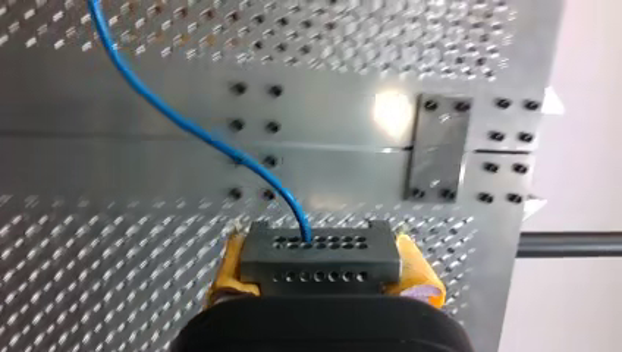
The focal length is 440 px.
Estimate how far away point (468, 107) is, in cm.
39.9
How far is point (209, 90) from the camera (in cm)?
36.8
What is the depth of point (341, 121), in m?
0.392
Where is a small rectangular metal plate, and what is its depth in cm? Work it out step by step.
Location: (439, 147)
Edges: (428, 201), (445, 96)
Apparent size = √((445 - 428)² + (201 - 96)²) = 106 px
True size ≈ 9.8 cm
Distance = focal length × true size / apparent size = 440 × 9.8 / 106 = 40.7 cm
